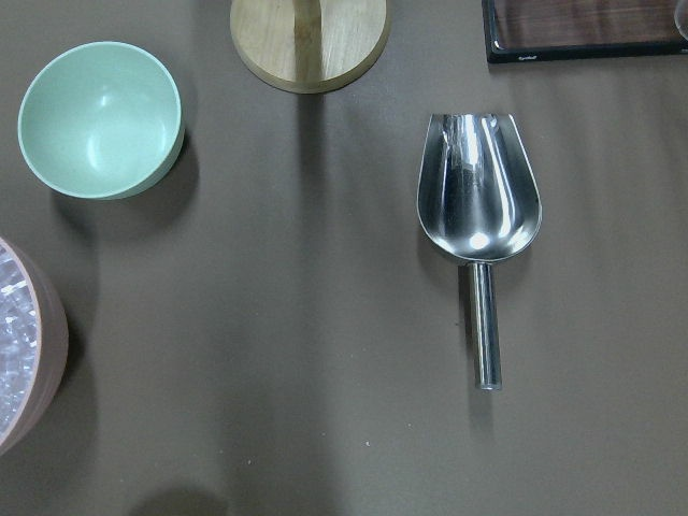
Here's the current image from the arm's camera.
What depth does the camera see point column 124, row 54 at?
0.418 m
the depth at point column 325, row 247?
0.433 m
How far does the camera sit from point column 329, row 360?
0.416 m
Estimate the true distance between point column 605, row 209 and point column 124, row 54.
0.431 m
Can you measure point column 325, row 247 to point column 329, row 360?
0.097 m
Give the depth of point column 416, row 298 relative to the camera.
0.423 m
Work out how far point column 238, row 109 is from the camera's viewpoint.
0.459 m
